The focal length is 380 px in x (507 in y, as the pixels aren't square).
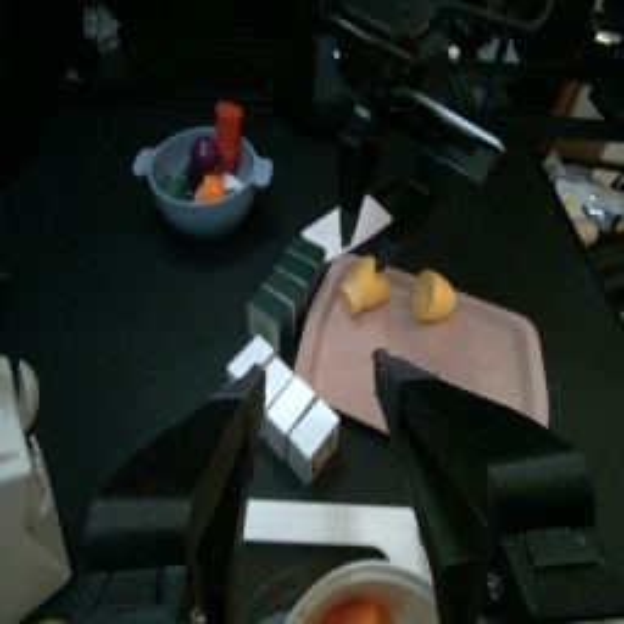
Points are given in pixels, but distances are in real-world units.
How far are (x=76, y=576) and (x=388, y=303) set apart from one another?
316 mm

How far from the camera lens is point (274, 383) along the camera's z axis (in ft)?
0.980

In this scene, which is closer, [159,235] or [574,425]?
[574,425]

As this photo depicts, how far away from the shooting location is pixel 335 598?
19.0 centimetres

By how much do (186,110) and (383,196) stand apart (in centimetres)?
31.9

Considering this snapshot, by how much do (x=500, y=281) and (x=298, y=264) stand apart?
238 millimetres

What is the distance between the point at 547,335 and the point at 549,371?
3.8 cm

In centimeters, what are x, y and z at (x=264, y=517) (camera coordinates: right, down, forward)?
(-3.2, 9.9, 24.9)

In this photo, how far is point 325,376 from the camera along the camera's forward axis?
35.2 centimetres

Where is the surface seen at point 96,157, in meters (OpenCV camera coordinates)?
(-0.289, -0.159, 0.506)

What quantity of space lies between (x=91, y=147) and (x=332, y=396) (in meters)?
0.430

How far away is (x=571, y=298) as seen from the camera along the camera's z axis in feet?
1.409

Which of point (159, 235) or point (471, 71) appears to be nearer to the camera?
point (159, 235)

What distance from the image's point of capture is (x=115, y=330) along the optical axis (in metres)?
0.365

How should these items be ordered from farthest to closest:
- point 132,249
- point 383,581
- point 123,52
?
point 123,52 > point 132,249 > point 383,581

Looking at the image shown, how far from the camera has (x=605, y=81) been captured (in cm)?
69.3

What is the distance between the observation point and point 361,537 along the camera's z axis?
24.7cm

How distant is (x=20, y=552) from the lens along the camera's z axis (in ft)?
0.689

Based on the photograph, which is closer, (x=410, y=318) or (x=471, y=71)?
(x=410, y=318)

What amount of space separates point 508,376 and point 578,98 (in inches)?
25.98

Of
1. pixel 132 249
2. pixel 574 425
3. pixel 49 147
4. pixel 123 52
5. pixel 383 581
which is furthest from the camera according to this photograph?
pixel 123 52

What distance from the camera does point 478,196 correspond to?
0.519 meters

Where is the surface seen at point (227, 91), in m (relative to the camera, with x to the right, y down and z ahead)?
(-0.136, -0.270, 0.609)
